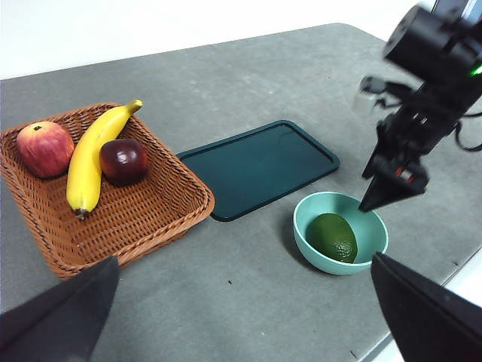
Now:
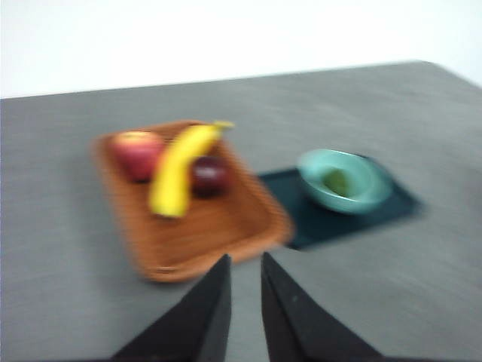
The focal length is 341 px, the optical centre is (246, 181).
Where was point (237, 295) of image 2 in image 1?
[171, 277]
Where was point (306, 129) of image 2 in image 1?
[229, 101]
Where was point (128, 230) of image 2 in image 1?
[40, 231]
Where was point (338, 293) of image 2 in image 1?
[271, 258]
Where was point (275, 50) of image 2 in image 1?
[189, 21]
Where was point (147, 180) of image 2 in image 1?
[64, 173]
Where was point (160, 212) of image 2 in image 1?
[76, 207]
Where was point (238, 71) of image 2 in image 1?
[153, 46]
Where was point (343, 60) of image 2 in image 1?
[261, 27]
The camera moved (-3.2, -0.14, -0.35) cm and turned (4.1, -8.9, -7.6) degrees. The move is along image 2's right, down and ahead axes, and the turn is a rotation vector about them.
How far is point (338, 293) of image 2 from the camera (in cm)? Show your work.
In image 1: (271, 258)
Lens distortion: small
Corrected for the turn = (271, 258) rotated by (-4.1, 8.9, 7.6) degrees = (314, 292)
Shift in x = 314 − 338 = -24 px
Pixels from centre = 314 − 246 = 68 px
Depth = (focal length × move right − pixels from centre × move ahead) / shift = (341 × (-3.2) − 68 × (-0.35)) / (-24) = (-1091.2 − (-23.8)) / (-24) = -1067.4 / (-24) = 44.5 cm
